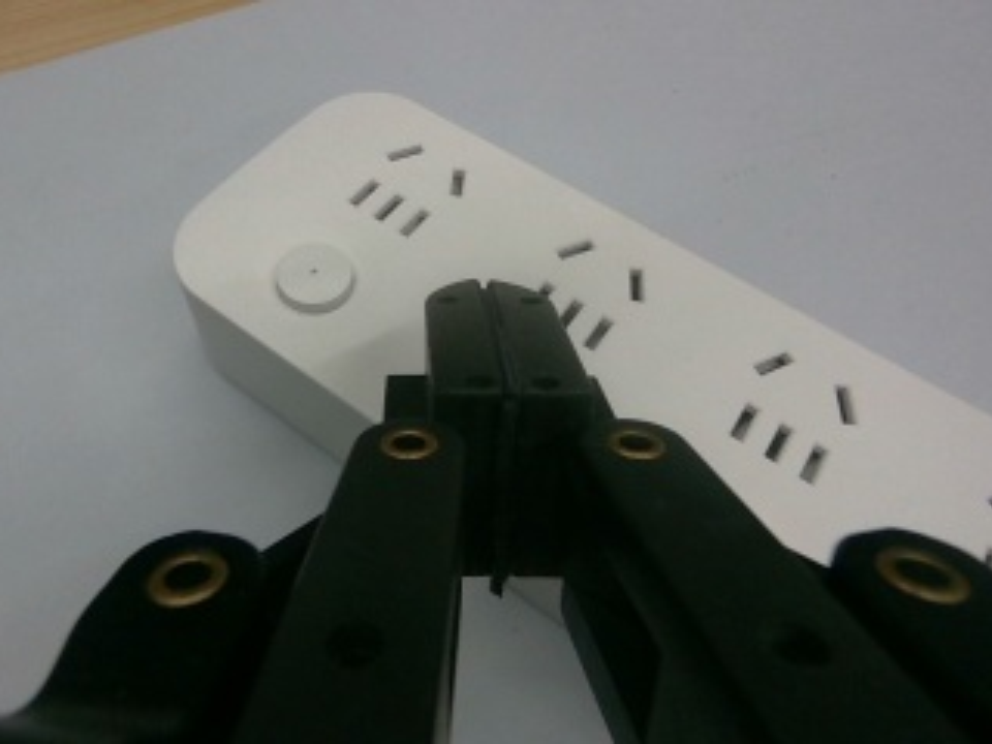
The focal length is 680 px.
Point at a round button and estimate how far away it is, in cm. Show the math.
Pixel: (314, 271)
Opposite edges: (277, 279), (351, 279)
Apparent size = 351 − 277 = 74 px
Actual size ≈ 1.4 cm
Distance from the camera = focal length × actual size ÷ apparent size = 680 × 1.4 ÷ 74 = 12.9 cm
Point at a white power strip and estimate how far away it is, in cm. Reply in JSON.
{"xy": [379, 209], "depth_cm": 13.6}
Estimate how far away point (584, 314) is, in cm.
12.9
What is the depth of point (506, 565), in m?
0.087
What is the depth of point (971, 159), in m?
0.200
